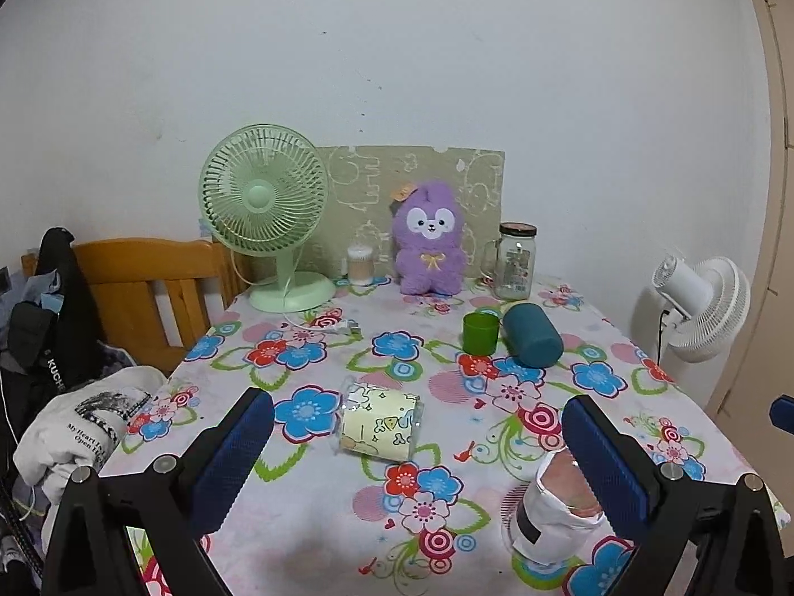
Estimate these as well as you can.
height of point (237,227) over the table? 16.4cm
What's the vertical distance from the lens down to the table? 25.8cm
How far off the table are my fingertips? 17.6cm
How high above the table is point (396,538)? 0.0cm
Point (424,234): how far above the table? 11.4cm
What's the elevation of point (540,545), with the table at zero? 2.8cm
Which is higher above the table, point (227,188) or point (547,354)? point (227,188)
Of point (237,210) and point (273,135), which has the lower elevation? point (237,210)
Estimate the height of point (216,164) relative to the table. 26.8cm
